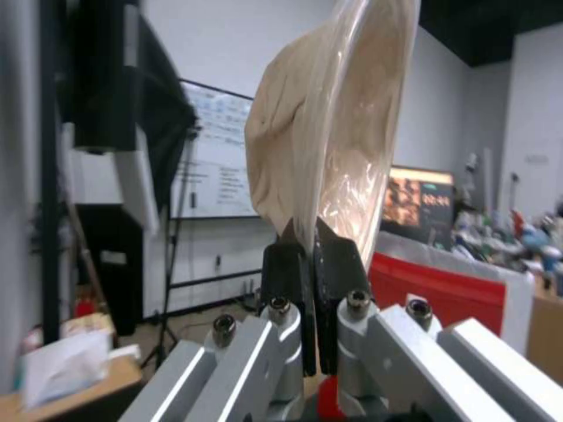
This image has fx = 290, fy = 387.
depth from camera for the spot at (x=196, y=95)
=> 245.0 centimeters
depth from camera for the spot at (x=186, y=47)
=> 234.8 centimeters
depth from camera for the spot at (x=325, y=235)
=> 13.3 centimeters
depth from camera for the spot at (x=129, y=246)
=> 251.3 centimeters
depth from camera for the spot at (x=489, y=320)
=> 35.9 centimeters
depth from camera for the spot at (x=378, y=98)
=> 18.7 centimeters
